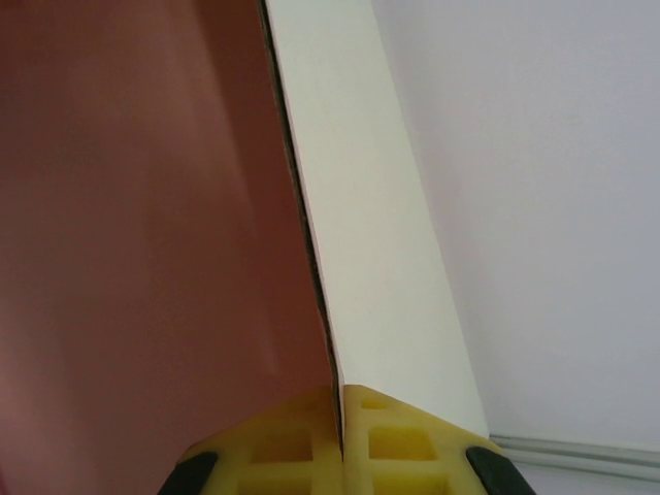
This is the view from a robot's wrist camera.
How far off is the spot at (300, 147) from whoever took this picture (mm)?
Approx. 256 millimeters.
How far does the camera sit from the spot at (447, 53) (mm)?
Approx. 407 millimeters.
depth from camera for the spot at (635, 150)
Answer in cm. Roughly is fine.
Approx. 37 centimeters.
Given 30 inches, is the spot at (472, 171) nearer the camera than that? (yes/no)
Yes.
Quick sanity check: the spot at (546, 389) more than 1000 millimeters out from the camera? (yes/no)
No.
